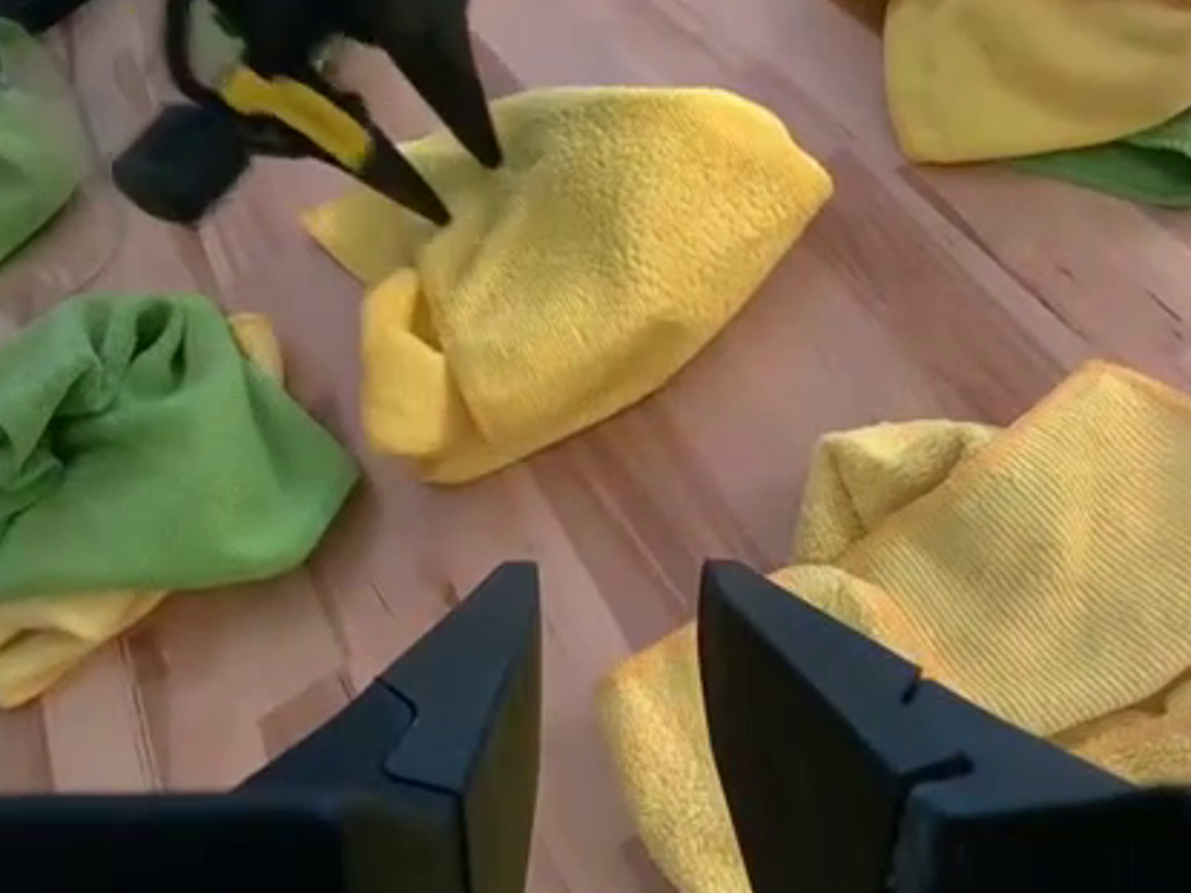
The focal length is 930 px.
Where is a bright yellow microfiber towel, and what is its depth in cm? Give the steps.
Location: (546, 305)
Opposite edges: (362, 354), (790, 139)
Size in pixels = sqrt((790 - 362)^2 + (354 - 139)^2) = 479 px
Real size: about 16.8 cm
Distance from the camera = focal length * real size / size in pixels = 930 * 16.8 / 479 = 32.6 cm
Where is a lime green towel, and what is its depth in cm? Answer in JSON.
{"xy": [1166, 167], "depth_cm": 30.8}
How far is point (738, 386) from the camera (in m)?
0.33
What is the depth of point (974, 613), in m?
0.25
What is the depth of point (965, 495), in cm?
25.8
